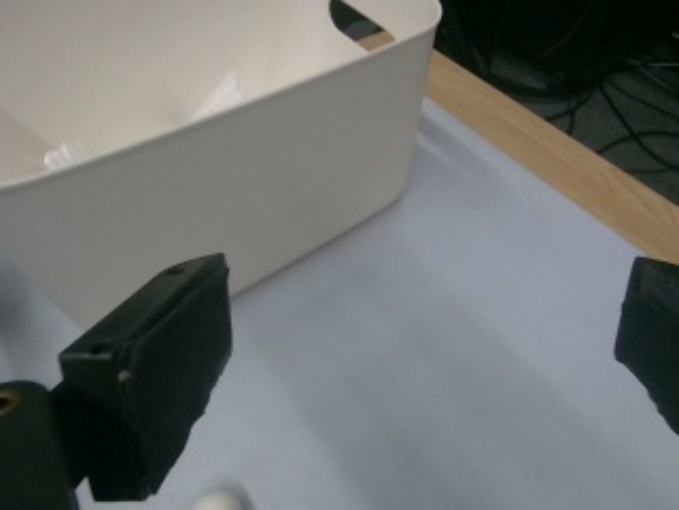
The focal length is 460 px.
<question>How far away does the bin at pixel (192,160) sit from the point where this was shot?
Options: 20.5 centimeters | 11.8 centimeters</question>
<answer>20.5 centimeters</answer>
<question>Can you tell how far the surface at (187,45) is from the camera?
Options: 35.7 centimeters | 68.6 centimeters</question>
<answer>35.7 centimeters</answer>
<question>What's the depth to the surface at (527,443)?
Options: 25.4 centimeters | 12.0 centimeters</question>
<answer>25.4 centimeters</answer>
